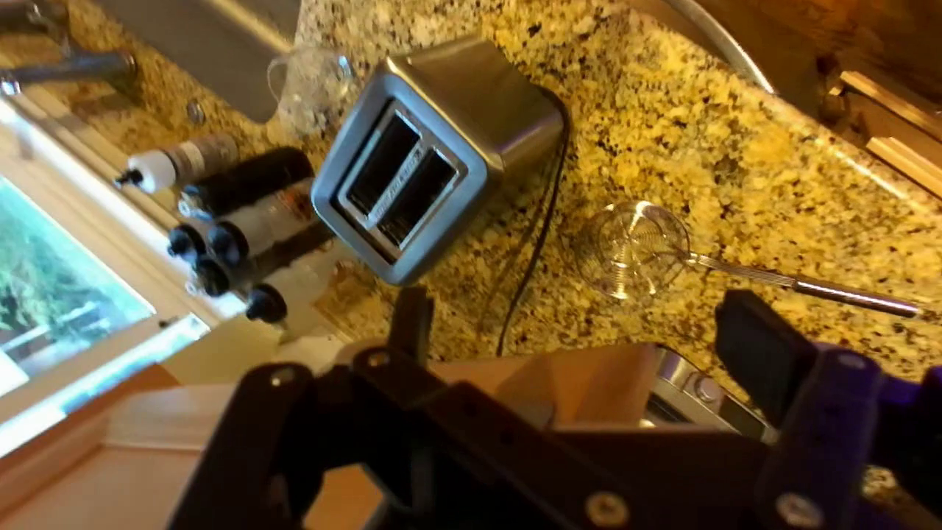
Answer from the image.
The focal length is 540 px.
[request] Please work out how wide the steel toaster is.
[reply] 18.1 cm
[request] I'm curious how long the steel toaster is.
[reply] 31.5 cm
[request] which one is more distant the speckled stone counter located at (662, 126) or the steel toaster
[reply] the speckled stone counter
